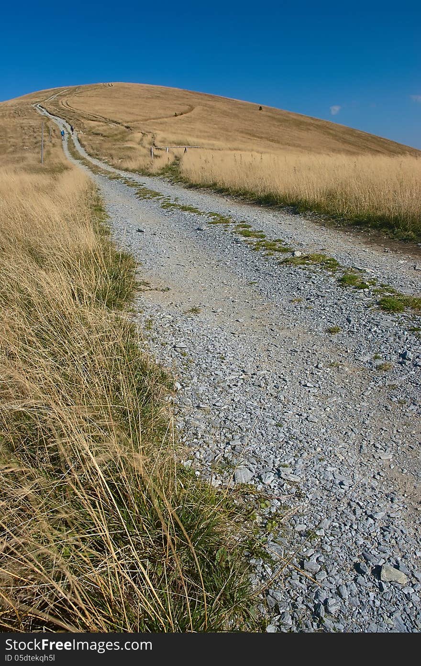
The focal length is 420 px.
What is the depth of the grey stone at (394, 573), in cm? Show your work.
Edges: (380, 574), (407, 578)
Real span ≈ 15.1 cm
Span in pixels = sqrt((407 - 380)^2 + (578 - 574)^2) = 27 px
Depth = focal length * real span / span in pixels = 420 * 15.1 / 27 = 234.9 cm
